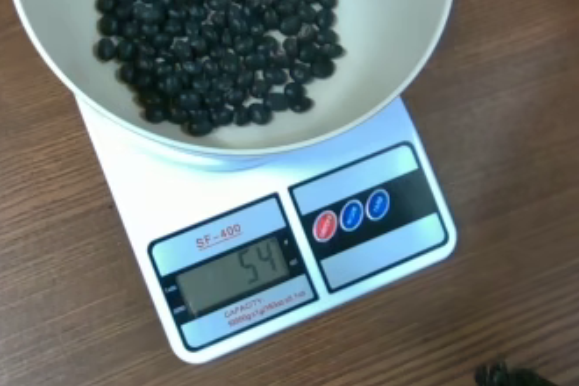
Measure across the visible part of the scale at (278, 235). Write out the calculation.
Actual span ≈ 15.1 cm
Opposite edges: (129, 236), (414, 126)
Span in the image = √((414 - 129)² + (236 - 126)²) = 305 px
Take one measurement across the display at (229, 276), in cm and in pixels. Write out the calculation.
Actual span ≈ 5.1 cm
Opposite edges: (182, 297), (281, 255)
Span in the image = √((281 - 182)² + (297 - 255)²) = 108 px
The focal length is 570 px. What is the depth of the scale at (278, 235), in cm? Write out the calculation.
Depth = focal length · actual span / span in the image = 570 · 15.1 / 305 = 28.2 cm
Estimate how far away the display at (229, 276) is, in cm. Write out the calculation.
Depth = focal length · actual span / span in the image = 570 · 5.1 / 108 = 26.9 cm
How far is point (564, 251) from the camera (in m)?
0.304
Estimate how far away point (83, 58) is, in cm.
24.8
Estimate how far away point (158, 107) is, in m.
0.251
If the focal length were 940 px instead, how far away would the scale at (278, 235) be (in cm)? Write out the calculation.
Depth = focal length · actual span / span in the image = 940 · 15.1 / 305 = 46.5 cm
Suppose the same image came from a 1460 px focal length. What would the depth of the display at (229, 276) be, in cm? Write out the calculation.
Depth = focal length · actual span / span in the image = 1460 · 5.1 / 108 = 68.9 cm
